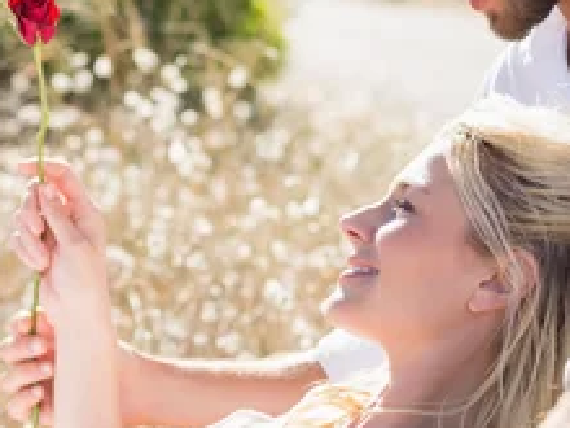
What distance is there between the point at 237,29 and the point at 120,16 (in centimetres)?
153

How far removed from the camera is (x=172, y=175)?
5259 mm

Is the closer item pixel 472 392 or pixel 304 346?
pixel 472 392

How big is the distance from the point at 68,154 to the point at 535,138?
327 cm

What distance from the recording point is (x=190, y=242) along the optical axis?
14.9 feet

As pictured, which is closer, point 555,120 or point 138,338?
point 555,120

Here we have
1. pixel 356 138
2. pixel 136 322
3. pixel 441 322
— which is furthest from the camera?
pixel 356 138

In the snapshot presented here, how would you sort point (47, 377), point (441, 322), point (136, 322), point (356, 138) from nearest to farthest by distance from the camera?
point (441, 322), point (47, 377), point (136, 322), point (356, 138)

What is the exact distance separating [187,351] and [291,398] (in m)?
1.20

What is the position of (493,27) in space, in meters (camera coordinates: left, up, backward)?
(-0.37, 0.33, -2.86)

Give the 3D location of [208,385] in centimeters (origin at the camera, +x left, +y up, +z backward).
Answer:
(15, -33, -311)

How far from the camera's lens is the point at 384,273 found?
2.57m

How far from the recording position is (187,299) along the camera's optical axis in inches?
171

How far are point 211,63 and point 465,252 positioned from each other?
3.86 metres

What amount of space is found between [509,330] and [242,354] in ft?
5.85

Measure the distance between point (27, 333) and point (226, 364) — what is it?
0.40 meters

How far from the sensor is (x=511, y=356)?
2537 mm

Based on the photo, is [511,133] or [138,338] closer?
[511,133]

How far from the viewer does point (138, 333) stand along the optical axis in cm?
402

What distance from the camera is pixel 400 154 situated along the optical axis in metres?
6.05

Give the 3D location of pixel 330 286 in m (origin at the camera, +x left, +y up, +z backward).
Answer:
(-0.13, -0.21, -4.62)

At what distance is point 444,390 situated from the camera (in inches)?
102

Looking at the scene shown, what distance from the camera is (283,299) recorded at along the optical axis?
4152 millimetres
